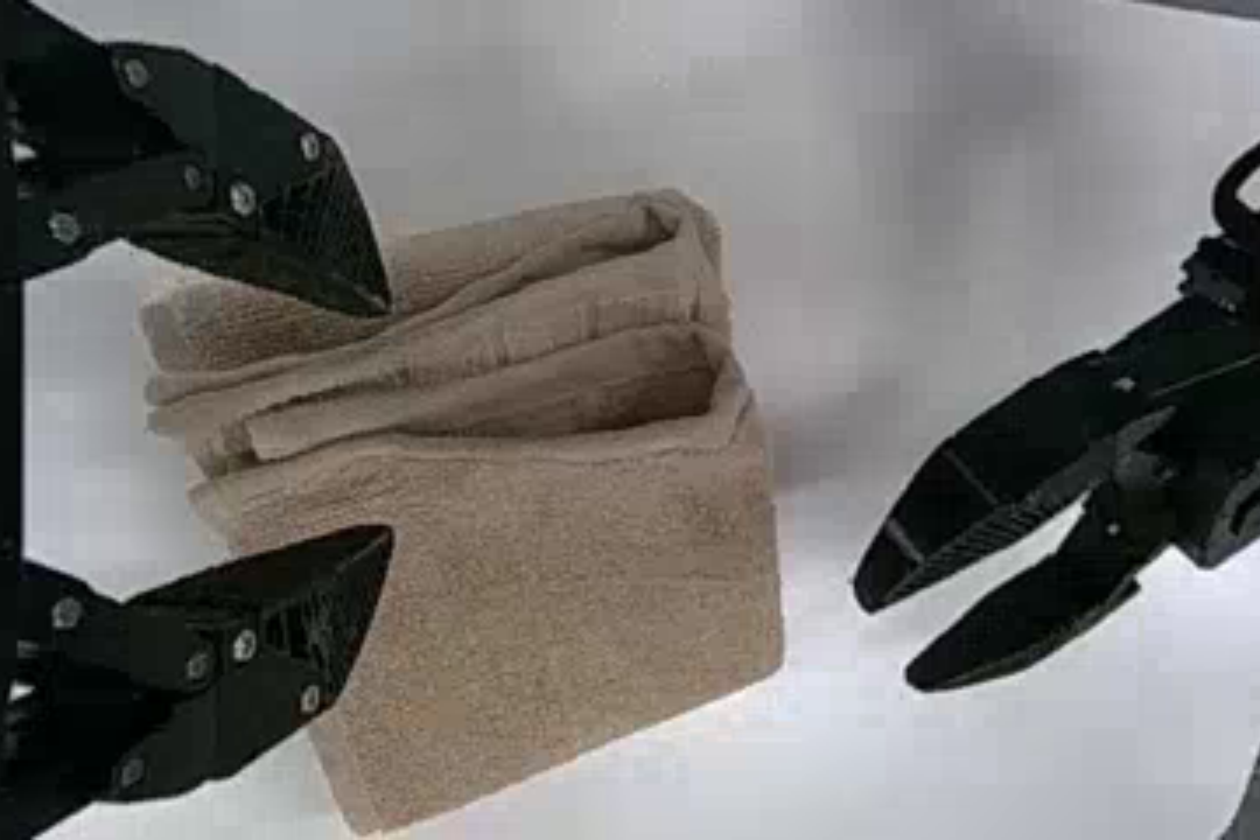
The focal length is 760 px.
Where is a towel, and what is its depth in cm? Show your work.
Position in the image: (568, 579)
Edge pixels: (414, 236), (533, 776)
Size in pixels = √((533 - 414)² + (776 - 236)²) = 553 px
True size ≈ 19.5 cm
Distance from the camera = focal length × true size / size in pixels = 760 × 19.5 / 553 = 26.8 cm
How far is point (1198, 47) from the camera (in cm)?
35.2
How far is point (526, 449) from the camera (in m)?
0.24
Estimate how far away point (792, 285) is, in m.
0.31
